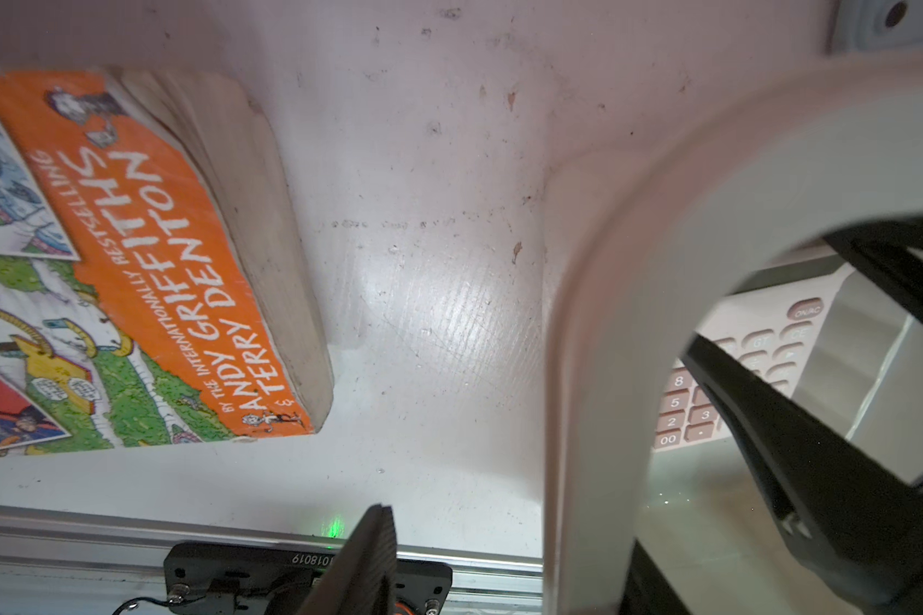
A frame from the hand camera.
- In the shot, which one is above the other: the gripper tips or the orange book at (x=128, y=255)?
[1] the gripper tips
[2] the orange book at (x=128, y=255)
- 2
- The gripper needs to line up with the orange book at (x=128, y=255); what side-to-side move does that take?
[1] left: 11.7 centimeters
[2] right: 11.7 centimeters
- 1
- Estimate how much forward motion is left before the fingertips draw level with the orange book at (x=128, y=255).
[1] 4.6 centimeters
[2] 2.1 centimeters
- 1
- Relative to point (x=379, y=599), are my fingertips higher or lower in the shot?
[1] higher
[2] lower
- 1
